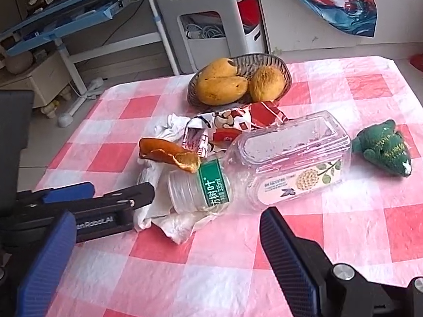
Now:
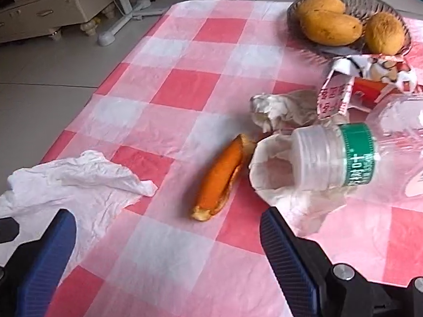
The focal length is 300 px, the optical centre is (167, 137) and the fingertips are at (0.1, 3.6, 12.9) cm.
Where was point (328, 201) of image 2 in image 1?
[203, 218]
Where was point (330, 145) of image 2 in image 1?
[189, 178]
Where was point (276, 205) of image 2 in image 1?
[164, 226]
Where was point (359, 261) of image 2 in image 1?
[232, 257]
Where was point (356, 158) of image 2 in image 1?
[209, 183]
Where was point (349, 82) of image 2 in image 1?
[203, 133]
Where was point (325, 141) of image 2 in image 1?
[186, 176]
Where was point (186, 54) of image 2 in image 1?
[113, 131]
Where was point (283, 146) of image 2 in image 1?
[165, 185]
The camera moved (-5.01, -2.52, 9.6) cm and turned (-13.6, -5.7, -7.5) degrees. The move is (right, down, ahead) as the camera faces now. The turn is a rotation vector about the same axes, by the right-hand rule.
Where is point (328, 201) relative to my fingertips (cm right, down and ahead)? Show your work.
Match in image 1: (203, 218)
Lens distortion: too large to triangulate
Depth by eye ≈ 16.8 cm
Right of the camera ≈ 10.2 cm
Down from the camera ≈ 4.0 cm
From the fingertips = (right, down, depth) - fingertips = (10.2, 4.0, 16.8) - (0.1, 3.6, 12.9) = (10.1, 0.4, 3.9) cm
Between the fingers? no
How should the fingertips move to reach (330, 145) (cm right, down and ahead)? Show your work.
Match in image 1: (189, 178)
Lens distortion: too large to triangulate
Depth by eye ≈ 15.2 cm
Right of the camera ≈ 9.2 cm
Down from the camera ≈ 0.5 cm
From the fingertips = (right, down, depth) - fingertips = (9.2, 0.5, 15.2) - (0.1, 3.6, 12.9) = (9.1, -3.1, 2.3) cm
Between the fingers? no
